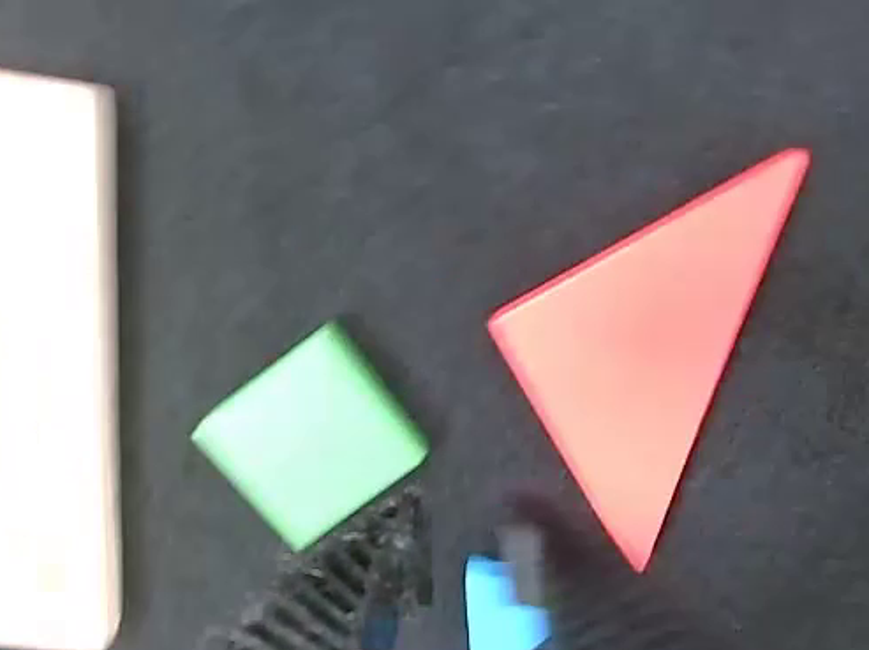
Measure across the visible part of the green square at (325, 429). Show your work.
Actual size: about 3.9 cm
Edges: (241, 494), (382, 386)
Apparent size = sqrt((382 - 241)^2 + (494 - 386)^2) = 178 px
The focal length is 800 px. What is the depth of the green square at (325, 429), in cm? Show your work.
Depth = focal length * actual size / apparent size = 800 * 3.9 / 178 = 17.5 cm
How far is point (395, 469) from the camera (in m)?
0.17
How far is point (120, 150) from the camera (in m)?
0.16
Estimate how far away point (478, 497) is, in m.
0.19
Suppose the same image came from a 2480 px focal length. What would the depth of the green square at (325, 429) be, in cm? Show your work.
Depth = focal length * actual size / apparent size = 2480 * 3.9 / 178 = 54.3 cm
